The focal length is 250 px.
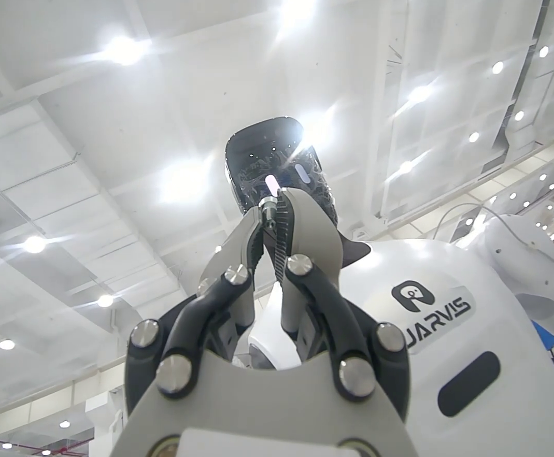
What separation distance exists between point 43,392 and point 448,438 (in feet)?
24.02

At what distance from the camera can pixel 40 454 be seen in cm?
466.1

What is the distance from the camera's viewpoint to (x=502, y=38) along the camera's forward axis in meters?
3.65

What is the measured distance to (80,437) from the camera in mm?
4936

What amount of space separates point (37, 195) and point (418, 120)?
6.11 metres

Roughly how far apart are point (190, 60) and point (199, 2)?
644mm

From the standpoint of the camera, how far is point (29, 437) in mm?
4449

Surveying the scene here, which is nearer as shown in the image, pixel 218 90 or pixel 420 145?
pixel 218 90

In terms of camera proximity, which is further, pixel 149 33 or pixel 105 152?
pixel 105 152

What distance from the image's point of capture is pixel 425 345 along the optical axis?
8.40 inches

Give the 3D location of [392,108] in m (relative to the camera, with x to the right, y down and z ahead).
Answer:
(1.904, -1.941, 3.925)

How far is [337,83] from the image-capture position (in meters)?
3.54

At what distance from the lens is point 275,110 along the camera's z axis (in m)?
3.58

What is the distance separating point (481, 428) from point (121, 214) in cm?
443.6

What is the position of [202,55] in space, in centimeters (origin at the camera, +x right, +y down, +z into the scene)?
(-91.9, -220.7, 289.8)

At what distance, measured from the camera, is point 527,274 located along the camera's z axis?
334 mm

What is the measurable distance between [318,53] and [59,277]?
18.226 feet

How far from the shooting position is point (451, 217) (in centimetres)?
549.5

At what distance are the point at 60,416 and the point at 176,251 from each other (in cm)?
408.7

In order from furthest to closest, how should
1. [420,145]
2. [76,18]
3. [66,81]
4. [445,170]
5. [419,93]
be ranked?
1. [445,170]
2. [420,145]
3. [419,93]
4. [66,81]
5. [76,18]

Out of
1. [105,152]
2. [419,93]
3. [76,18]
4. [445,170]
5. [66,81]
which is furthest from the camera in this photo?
[445,170]

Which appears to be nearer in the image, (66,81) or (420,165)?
(66,81)

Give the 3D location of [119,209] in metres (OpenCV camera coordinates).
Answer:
(-2.459, -0.290, 3.740)
